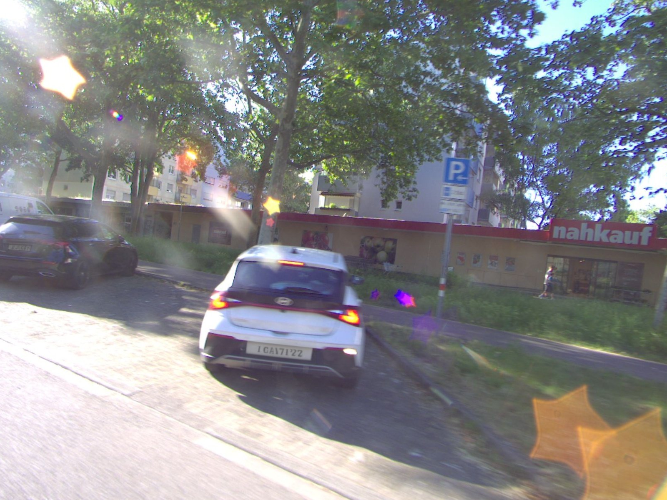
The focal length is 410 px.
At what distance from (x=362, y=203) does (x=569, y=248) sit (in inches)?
627

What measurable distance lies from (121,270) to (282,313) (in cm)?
893

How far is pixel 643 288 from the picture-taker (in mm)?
24511

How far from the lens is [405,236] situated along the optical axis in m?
31.3

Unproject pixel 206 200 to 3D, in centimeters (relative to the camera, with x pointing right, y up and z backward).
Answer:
(-2229, 839, -7173)

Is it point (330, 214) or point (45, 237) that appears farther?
point (330, 214)

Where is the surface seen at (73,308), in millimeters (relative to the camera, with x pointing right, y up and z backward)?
(-4466, -960, -6896)

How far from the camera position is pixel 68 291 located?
829cm

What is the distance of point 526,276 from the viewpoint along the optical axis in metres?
27.4

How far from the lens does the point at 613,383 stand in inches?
213

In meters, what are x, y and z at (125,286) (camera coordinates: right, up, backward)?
(-4.95, -0.85, -9.62)

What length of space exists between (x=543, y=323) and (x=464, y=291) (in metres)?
6.45

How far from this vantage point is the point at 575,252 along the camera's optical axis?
26151 mm

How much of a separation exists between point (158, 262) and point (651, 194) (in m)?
16.2

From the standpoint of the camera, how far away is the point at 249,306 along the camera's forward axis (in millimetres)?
4126

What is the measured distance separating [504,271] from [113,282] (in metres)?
24.7

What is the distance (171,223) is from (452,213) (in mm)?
45035

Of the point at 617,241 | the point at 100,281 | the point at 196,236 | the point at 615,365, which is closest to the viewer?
the point at 615,365

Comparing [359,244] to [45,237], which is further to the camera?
[359,244]

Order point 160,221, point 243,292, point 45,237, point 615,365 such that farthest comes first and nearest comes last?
point 160,221 → point 45,237 → point 615,365 → point 243,292

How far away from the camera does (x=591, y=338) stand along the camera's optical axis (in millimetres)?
8365

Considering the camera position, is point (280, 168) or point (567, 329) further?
point (280, 168)

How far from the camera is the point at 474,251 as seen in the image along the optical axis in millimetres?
28941
